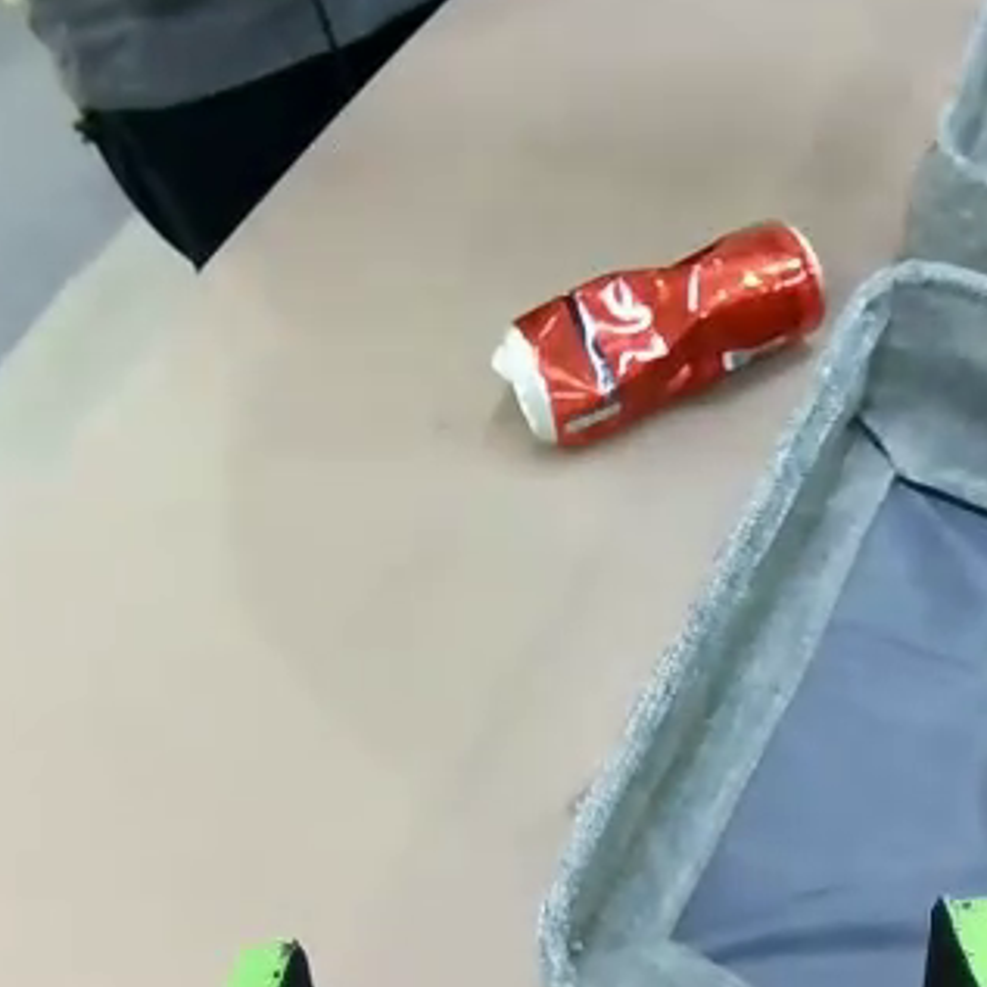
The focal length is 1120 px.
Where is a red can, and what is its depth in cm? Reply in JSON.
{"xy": [639, 337], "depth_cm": 41.9}
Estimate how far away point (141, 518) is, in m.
0.47
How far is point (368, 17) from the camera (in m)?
0.61
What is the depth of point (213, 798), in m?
0.41
